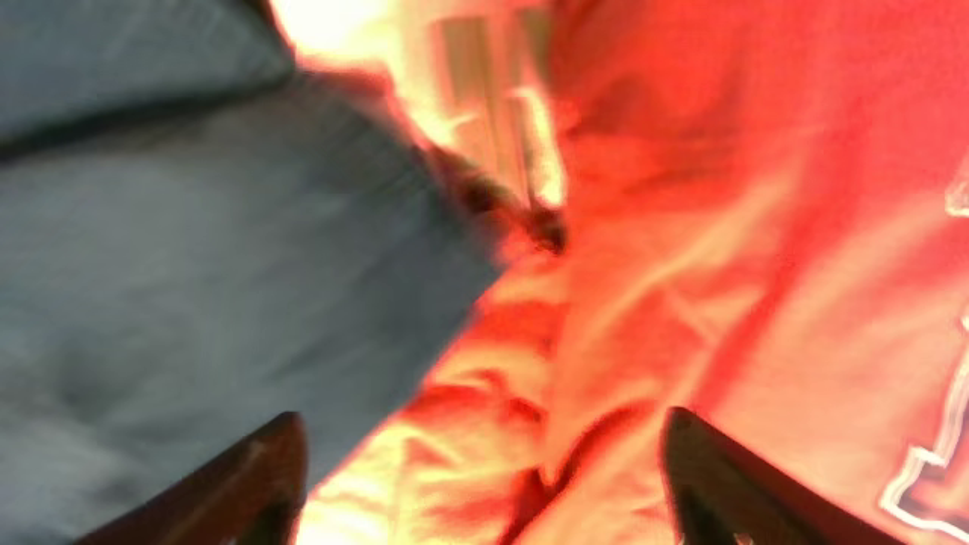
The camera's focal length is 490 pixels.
Distance the end effector must still advance to come level with the navy garment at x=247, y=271?
Answer:
Something like 4.3 in.
By how much, and which way, is the navy garment off to the side of the gripper?
Answer:
Around 3.8 in left.
